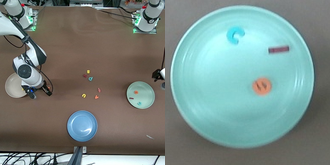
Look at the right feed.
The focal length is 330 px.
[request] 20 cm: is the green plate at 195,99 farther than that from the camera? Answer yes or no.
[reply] yes
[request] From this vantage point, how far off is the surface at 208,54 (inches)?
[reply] 18.4 in
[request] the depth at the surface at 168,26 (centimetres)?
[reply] 46.6 cm
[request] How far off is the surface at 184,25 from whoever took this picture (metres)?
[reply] 0.466 m
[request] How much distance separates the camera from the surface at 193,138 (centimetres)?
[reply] 49.8 cm
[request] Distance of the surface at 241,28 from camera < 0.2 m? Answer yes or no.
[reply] no
